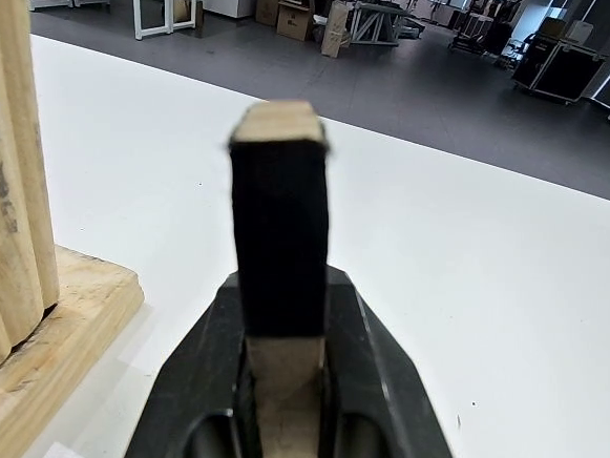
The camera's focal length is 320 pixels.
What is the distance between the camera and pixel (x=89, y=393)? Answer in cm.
12.7 cm
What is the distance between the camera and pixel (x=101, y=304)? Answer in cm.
13.7 cm
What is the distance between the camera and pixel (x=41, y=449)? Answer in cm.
10.8 cm
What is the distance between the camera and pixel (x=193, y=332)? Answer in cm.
6.1 cm
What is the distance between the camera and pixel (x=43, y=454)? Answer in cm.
10.7 cm
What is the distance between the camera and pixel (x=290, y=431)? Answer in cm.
6.6 cm
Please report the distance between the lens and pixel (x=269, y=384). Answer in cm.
6.2 cm
